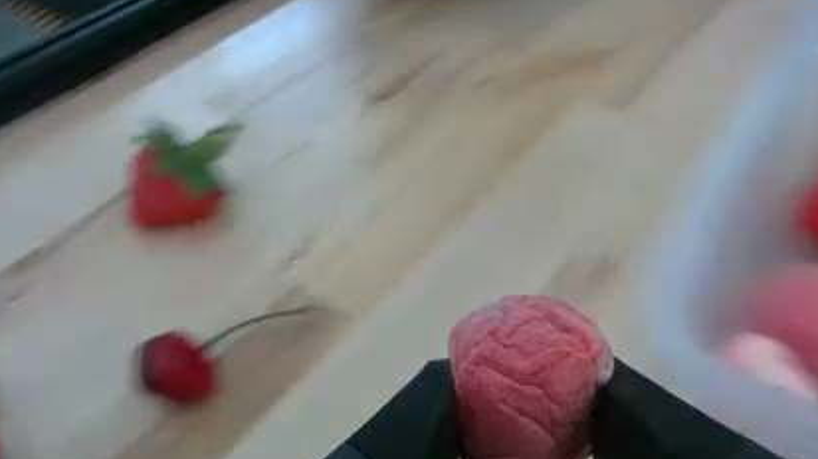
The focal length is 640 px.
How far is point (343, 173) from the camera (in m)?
0.265
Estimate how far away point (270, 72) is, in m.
0.323
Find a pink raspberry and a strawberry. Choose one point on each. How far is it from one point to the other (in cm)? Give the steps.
Pink raspberry: at (527, 349), depth ≈ 9.2 cm
Strawberry: at (175, 188), depth ≈ 23.0 cm
Offset in the image plane ≈ 12.0 cm
Depth offset = 23.0 - 9.2 = 13.8 cm
Distance = sqrt(offset in the image plane^2 + depth offset^2) = sqrt(12.0^2 + 13.8^2) = 18.3 cm
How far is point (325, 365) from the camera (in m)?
0.201
